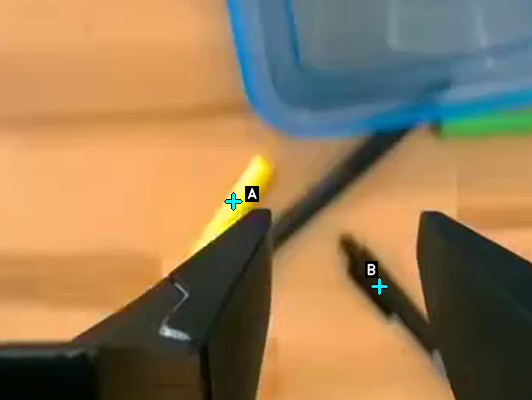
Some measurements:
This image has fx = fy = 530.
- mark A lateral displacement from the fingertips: left by 3.9 cm
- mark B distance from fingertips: 15.4 cm
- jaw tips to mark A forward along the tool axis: 11.8 cm
